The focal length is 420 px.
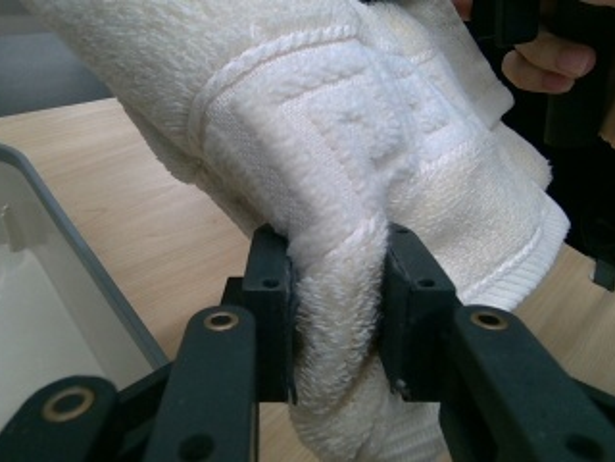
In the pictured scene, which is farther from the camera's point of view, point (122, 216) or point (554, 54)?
point (122, 216)

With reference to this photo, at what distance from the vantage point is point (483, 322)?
72mm

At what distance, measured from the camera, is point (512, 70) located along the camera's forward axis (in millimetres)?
207

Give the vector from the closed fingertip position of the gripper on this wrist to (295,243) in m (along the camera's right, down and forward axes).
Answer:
(-0.007, -0.005, -0.026)

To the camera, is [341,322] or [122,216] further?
[122,216]

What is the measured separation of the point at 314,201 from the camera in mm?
84

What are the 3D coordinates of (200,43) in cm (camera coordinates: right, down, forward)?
(-2.1, -3.6, 7.9)

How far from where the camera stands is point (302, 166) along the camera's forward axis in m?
0.083

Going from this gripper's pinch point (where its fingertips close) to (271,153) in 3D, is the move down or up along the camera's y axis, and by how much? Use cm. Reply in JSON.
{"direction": "up", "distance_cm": 2.3}

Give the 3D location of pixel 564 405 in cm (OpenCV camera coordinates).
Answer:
(3.2, 2.2, 5.3)

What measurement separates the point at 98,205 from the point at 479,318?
1.197ft

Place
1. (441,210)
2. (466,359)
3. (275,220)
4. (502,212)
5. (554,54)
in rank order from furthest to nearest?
1. (554,54)
2. (502,212)
3. (441,210)
4. (275,220)
5. (466,359)

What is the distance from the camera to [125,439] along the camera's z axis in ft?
0.197

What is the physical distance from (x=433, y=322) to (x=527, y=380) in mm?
21

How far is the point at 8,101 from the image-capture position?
4.728 ft

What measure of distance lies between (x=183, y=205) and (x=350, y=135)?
0.322 m

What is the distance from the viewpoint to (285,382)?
0.264 feet

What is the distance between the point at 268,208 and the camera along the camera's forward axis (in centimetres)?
8.9

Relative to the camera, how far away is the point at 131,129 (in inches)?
18.14

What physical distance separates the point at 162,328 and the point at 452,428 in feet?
0.821

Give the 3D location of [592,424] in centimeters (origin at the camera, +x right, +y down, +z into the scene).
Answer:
(3.3, 2.3, 5.0)

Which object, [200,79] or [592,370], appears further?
[592,370]

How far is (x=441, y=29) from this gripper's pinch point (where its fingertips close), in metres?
0.123

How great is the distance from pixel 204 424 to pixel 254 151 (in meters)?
0.051

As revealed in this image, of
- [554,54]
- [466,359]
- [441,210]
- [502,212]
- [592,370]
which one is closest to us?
[466,359]

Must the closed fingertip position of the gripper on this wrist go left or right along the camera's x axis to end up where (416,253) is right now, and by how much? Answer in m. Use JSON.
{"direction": "right", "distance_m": 0.018}
